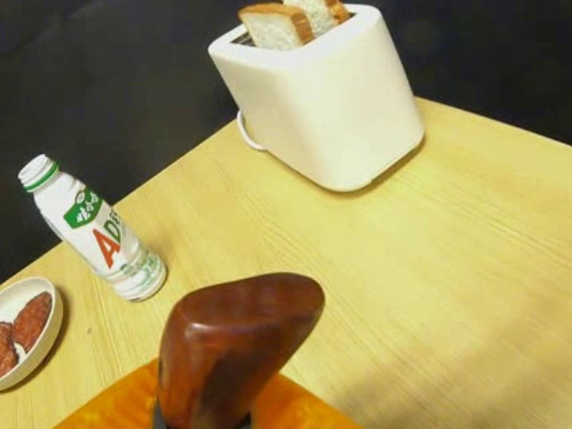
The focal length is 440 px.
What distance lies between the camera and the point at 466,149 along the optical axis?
1.228 feet

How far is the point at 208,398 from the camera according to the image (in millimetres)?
87

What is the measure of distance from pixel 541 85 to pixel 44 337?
34.89 inches

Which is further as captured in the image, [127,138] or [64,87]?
[127,138]

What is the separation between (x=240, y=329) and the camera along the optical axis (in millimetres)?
81

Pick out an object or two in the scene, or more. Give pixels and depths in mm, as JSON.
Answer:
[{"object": "toaster", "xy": [319, 94], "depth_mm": 312}, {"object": "small bottle", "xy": [93, 228], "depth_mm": 355}]

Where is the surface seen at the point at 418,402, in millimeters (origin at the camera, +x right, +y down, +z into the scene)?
(86, 130, 233)

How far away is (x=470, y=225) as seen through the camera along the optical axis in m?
0.316

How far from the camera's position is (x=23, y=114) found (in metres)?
0.560

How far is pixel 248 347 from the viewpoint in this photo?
0.082 meters

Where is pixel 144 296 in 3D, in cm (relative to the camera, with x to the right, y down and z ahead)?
(-14.1, 9.9, 41.7)

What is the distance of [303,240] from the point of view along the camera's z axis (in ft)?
1.288

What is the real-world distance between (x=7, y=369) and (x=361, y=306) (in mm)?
407

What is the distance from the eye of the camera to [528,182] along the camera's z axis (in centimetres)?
31.2

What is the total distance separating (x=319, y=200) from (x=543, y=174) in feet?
0.707

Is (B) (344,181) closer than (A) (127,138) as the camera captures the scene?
Yes

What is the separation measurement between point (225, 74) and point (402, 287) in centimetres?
29.5

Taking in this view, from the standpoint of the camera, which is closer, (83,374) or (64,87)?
(83,374)
